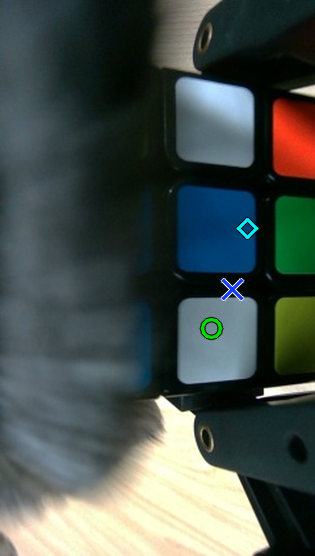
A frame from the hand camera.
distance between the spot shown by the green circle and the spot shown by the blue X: 11 millimetres
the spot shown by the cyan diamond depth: 67 millimetres
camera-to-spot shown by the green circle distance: 67 millimetres
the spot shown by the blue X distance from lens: 67 millimetres
